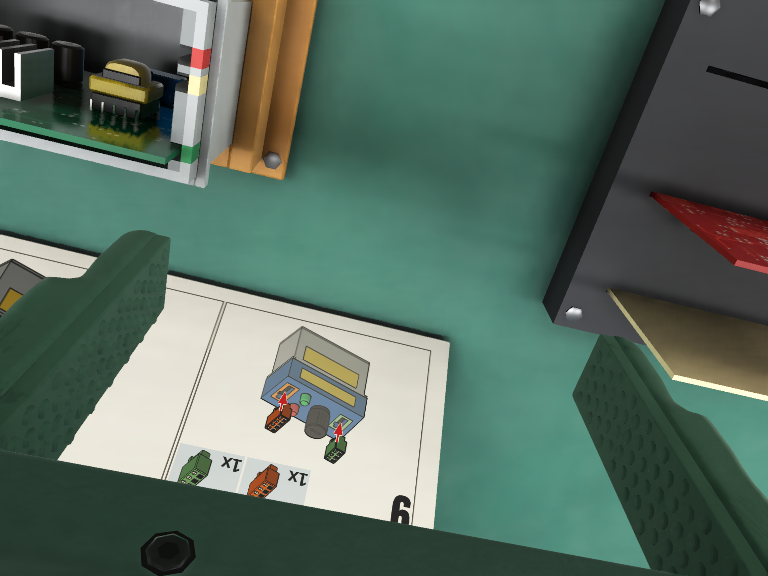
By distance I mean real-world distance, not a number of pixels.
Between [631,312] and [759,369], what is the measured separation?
4.9 cm

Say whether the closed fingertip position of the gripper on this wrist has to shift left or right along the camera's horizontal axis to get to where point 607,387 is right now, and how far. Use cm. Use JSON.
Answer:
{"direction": "right", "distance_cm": 5.3}

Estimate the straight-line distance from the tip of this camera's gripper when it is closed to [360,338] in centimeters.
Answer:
13.9

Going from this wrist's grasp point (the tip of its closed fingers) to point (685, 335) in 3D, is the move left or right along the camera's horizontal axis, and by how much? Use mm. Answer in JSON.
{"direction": "right", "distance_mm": 119}

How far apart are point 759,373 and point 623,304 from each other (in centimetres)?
5.4

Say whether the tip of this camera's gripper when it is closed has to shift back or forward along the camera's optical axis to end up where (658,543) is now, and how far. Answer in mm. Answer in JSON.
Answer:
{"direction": "back", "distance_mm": 40}

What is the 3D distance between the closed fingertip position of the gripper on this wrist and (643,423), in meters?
0.063

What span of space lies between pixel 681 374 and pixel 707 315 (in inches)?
2.94

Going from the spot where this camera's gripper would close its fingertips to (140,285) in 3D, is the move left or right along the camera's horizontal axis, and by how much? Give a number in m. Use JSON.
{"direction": "left", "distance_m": 0.050}

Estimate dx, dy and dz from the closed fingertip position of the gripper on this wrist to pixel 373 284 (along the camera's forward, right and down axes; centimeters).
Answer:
(14.0, -0.5, -1.0)

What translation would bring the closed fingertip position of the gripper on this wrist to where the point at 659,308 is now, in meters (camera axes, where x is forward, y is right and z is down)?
(0.108, 0.118, 0.001)

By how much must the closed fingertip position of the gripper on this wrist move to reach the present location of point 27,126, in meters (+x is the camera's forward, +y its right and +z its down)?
(0.016, -0.099, -0.053)

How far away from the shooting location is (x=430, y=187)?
0.891 ft

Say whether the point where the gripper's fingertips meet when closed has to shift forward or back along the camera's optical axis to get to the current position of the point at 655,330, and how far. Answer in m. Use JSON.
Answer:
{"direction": "forward", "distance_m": 0.085}

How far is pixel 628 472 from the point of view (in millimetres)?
127

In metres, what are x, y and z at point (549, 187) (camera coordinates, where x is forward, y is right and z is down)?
(0.271, 0.074, -0.045)

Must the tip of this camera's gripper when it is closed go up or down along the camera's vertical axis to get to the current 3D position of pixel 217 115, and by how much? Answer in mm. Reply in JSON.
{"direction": "up", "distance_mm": 66}

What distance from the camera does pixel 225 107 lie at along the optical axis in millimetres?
214

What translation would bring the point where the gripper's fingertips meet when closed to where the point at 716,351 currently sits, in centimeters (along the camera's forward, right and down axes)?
(8.1, 12.8, 1.6)

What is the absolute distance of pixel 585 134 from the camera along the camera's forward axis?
26.1 centimetres
